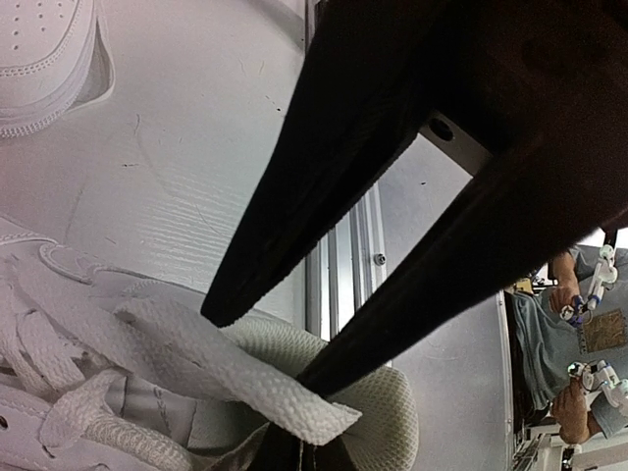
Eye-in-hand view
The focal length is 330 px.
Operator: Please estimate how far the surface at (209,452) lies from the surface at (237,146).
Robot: 0.211 m.
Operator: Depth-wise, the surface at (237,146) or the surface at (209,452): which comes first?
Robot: The surface at (209,452).
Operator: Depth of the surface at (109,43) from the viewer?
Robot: 0.185 m.
